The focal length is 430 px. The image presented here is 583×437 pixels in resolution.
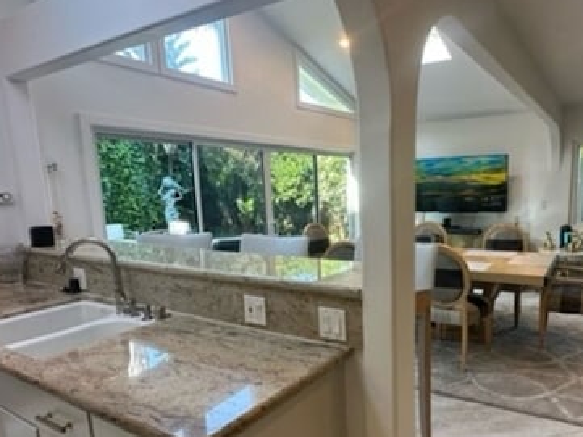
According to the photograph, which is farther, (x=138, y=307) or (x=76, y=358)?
(x=138, y=307)

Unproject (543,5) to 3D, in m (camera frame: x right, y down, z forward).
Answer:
(1.59, -1.34, 2.51)

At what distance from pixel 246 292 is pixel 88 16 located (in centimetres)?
172

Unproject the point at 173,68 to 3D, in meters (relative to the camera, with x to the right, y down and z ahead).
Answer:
(-1.05, -1.41, 4.51)

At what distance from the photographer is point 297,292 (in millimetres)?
1527

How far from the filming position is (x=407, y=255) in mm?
1333

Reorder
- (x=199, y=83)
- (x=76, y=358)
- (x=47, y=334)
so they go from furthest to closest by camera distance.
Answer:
(x=199, y=83) → (x=47, y=334) → (x=76, y=358)

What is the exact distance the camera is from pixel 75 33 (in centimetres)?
256

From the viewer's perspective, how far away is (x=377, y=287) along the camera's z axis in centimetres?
130

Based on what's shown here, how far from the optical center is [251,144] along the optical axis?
5.35 meters

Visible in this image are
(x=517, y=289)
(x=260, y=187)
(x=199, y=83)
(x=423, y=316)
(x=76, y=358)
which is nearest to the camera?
(x=76, y=358)

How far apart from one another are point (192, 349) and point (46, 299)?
1.35 m

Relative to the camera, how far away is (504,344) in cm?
334

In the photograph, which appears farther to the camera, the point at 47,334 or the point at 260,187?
the point at 260,187

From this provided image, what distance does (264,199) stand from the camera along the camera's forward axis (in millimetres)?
5632

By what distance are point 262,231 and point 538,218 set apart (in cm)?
383

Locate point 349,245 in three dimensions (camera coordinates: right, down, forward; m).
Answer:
(0.49, 0.23, 3.40)

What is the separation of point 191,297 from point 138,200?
2685mm

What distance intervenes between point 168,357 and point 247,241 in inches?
76.2

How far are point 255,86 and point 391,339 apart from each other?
4.54 meters

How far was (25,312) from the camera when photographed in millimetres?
2348

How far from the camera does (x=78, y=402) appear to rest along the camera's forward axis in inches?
50.5

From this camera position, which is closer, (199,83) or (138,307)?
(138,307)
